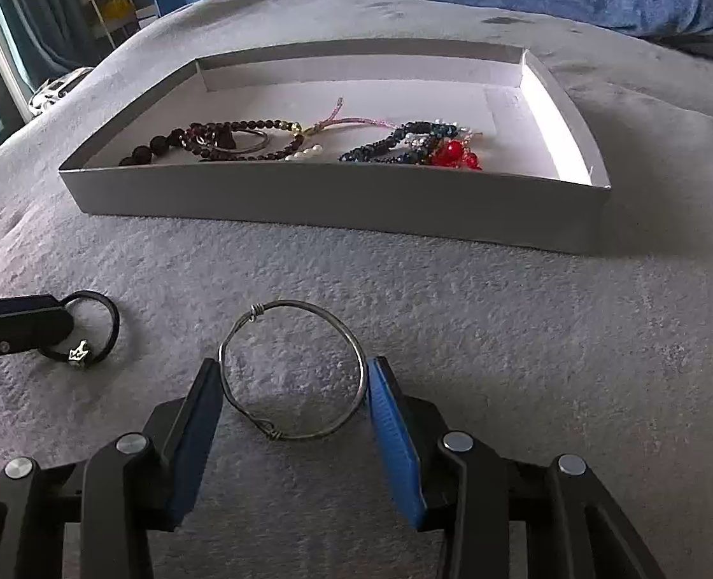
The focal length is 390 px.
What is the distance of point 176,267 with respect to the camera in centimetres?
16.7

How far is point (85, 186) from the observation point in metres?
0.18

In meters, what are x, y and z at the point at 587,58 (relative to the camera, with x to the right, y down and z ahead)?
(0.303, -0.275, 0.363)

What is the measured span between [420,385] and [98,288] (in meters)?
0.15

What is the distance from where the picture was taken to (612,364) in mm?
123

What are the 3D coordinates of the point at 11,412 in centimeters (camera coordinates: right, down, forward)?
(-14.7, 5.7, 11.5)

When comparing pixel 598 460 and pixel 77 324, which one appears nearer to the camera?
pixel 598 460

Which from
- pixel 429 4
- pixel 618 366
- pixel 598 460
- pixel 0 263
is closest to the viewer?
pixel 598 460

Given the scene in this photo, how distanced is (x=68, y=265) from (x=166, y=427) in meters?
0.16

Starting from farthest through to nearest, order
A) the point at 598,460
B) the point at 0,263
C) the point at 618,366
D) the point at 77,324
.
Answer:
1. the point at 0,263
2. the point at 77,324
3. the point at 618,366
4. the point at 598,460

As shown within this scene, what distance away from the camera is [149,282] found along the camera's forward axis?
0.16 metres

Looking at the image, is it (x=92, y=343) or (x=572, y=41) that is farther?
(x=572, y=41)

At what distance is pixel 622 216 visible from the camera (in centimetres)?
17.4

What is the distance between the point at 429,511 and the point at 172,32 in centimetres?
72.4

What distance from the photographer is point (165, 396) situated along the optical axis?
0.12 meters

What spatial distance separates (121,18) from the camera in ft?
4.68

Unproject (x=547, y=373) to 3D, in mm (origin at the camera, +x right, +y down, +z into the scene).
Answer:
(68, 29, 124)

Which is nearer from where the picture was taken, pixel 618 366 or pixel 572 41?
pixel 618 366

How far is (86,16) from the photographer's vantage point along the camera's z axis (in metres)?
1.28

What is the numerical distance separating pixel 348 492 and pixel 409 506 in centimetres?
3.7

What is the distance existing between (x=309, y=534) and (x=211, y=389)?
0.168 feet

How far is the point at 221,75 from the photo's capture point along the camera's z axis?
30.1 cm
